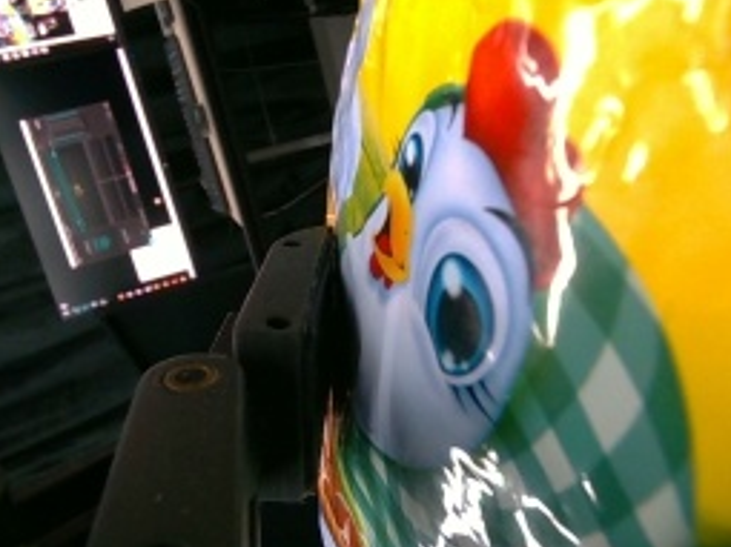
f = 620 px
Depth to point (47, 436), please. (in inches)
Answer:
Point (47, 436) has a depth from the camera of 88.9in.
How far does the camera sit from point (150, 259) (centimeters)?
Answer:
In camera coordinates, point (150, 259) has a depth of 181.1cm.
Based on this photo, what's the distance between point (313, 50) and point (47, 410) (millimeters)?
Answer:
Point (313, 50) and point (47, 410) are 1568mm apart.
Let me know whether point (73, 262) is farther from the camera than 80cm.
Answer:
yes
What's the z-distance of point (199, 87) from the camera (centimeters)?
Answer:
From where the picture was taken, point (199, 87) is about 141.3cm away.
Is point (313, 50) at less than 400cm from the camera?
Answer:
yes
